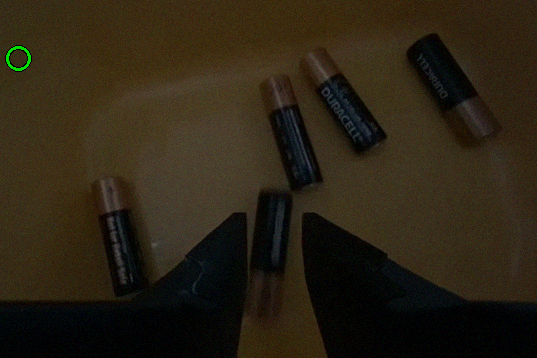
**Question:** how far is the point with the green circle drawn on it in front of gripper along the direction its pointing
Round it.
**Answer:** Approx. 3 cm

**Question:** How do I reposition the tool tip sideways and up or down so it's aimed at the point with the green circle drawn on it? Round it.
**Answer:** Left: 9 cm, up: 5 cm

